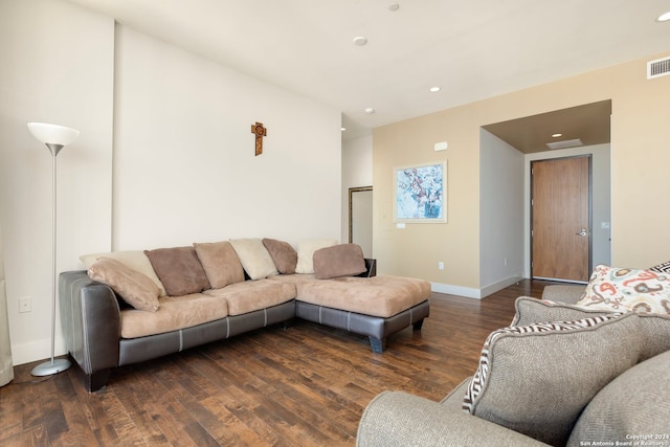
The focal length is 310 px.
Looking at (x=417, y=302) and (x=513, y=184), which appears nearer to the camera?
(x=417, y=302)

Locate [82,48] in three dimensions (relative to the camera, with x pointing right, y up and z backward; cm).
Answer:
(-217, 150, -266)

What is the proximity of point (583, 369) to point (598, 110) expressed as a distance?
4599 mm

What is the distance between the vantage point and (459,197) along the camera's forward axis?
15.7 feet

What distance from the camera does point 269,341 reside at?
9.68ft

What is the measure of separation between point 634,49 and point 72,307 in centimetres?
563

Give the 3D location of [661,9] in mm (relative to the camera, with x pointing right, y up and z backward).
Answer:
(2765, 1811, -2625)

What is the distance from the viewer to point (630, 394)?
23.1 inches

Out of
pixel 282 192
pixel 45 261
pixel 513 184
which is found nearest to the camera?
pixel 45 261

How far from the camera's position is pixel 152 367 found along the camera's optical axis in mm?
2396

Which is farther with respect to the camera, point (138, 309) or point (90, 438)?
point (138, 309)

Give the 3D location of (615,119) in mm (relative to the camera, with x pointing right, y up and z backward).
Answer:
(3212, 1189, -3551)

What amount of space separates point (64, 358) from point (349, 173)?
5.57 metres

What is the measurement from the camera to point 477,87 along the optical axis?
13.5ft

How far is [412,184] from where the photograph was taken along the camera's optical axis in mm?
5305

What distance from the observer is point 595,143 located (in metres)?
5.47

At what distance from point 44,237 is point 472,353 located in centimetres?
367

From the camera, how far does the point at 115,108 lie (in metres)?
2.91

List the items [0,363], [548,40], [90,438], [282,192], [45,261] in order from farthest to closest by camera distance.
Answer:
[282,192] → [548,40] → [45,261] → [0,363] → [90,438]

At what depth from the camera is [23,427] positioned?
5.45 ft

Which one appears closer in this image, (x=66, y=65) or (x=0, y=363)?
(x=0, y=363)

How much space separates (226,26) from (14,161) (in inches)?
81.3

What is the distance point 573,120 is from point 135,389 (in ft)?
18.7
